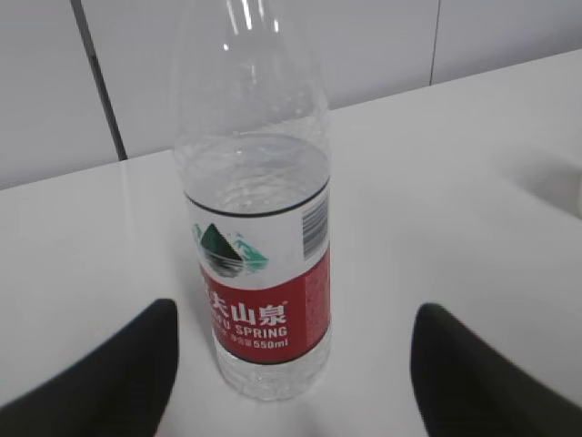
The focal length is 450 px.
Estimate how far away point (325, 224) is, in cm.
18.3
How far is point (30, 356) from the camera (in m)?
0.256
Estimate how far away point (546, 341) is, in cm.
24.4
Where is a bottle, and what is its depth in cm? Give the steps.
Position in the image: (251, 150)
Endpoints: (187, 200), (328, 199)
Span in the image = √((328 - 187)² + (200 - 199)²) = 141 px
Physical span ≈ 5.3 cm
Distance = focal length × physical span / span in the image = 450 × 5.3 / 141 = 16.9 cm
